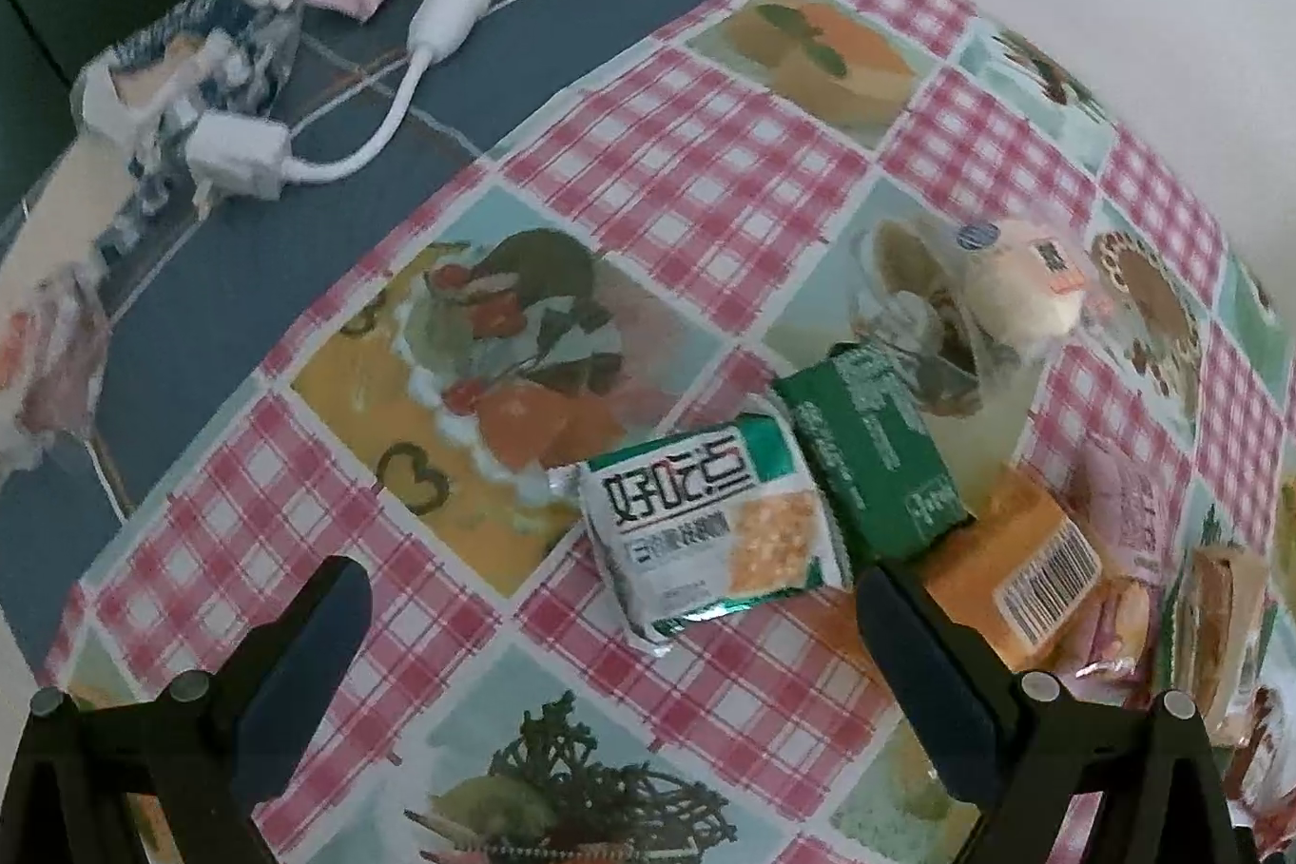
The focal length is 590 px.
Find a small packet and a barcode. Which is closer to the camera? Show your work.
Small packet: at (709, 522), depth ≈ 15.8 cm
Barcode: at (1037, 599), depth ≈ 13.3 cm
Compare the depths: 13.3 < 15.8
Answer: barcode
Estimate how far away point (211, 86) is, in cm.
18.7
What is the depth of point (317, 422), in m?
0.190
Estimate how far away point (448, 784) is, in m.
0.150
